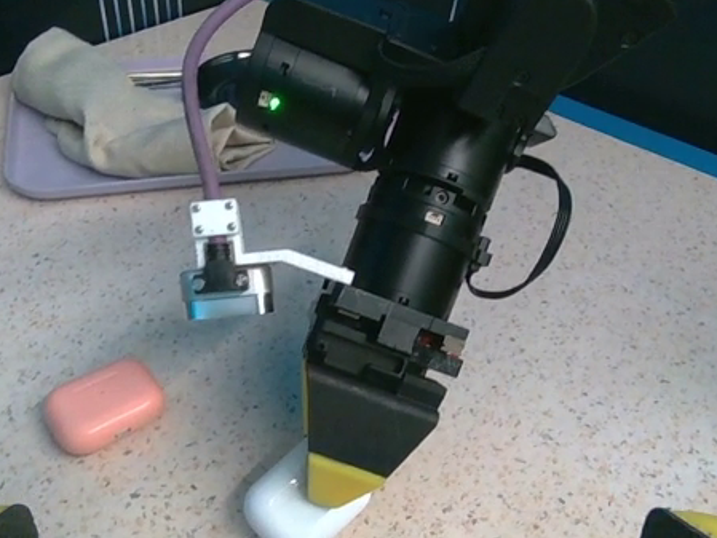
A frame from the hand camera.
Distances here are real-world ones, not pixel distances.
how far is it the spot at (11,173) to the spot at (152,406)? 10.7 in
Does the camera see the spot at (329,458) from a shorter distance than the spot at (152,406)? yep
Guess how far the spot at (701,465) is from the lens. 14.2 in
